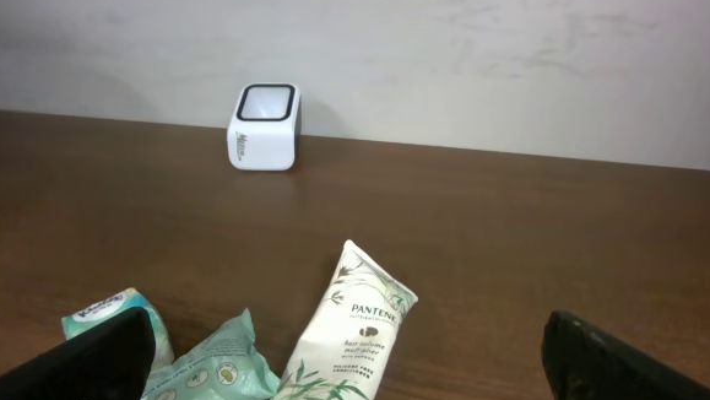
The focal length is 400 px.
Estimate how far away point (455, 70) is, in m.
0.567
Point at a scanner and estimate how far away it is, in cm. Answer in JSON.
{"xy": [261, 128], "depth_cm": 52.5}
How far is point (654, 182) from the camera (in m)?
0.527
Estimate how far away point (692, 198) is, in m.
0.489
